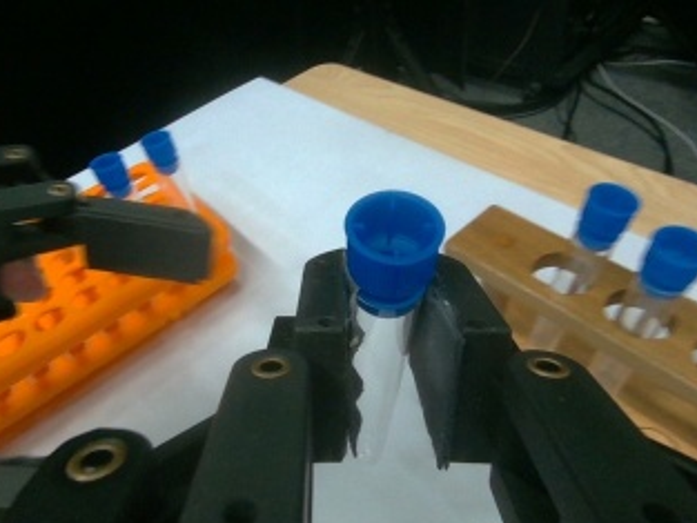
Q1. If this photo were printed on thin paper and viewed through the back against a light, would the blue-capped test tube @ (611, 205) appear to the right or left of the blue cap @ (395, 225)?
A1. left

Q2. Facing the camera, which way do I nudge the blue cap @ (395, 225) so it gets nearer the blue-capped test tube, my left or right?
A2. left

Q3. If a ripple spread out evenly in all directions from the camera, which object would it pass first, the blue cap @ (395, 225) or the blue-capped test tube?
A3. the blue cap

